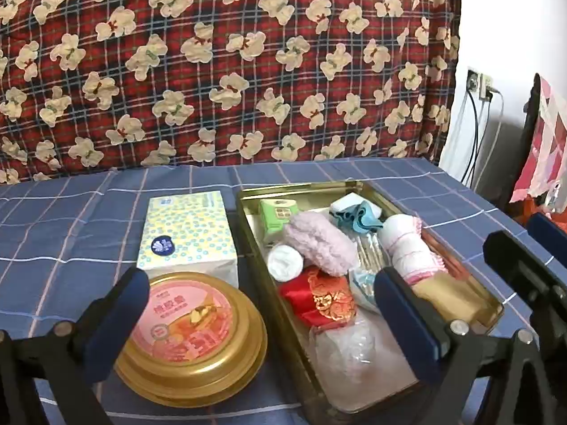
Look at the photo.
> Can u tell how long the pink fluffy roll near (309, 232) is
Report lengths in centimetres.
6.8 cm
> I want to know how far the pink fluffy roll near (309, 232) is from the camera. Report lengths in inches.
8.7 in
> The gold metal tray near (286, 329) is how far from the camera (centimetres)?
18.0 cm
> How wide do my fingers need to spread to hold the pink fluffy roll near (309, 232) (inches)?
1.4 in
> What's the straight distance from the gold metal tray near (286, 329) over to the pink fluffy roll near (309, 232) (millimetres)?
80 mm
